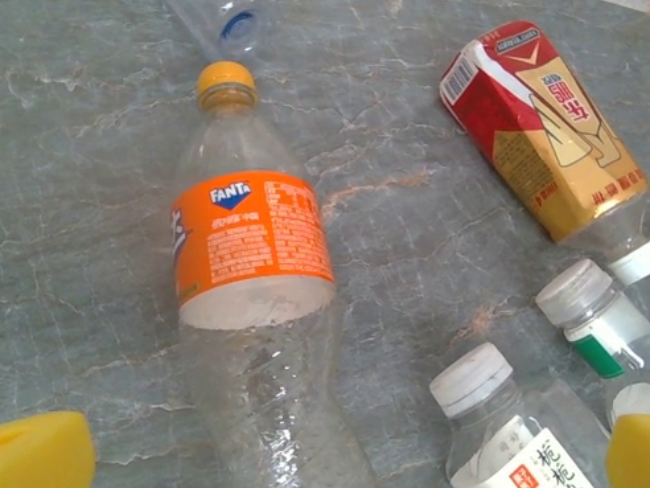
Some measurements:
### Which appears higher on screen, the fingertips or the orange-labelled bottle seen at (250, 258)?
The orange-labelled bottle seen at (250, 258)

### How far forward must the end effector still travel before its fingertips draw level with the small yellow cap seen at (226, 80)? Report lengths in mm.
Approximately 207 mm

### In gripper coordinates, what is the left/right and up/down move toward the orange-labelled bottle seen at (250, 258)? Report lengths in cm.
Left by 3.9 cm, then down by 2.2 cm

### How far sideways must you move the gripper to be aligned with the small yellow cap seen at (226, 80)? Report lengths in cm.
Left by 6.4 cm

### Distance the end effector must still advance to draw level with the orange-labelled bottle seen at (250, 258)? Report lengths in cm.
Approximately 11.3 cm

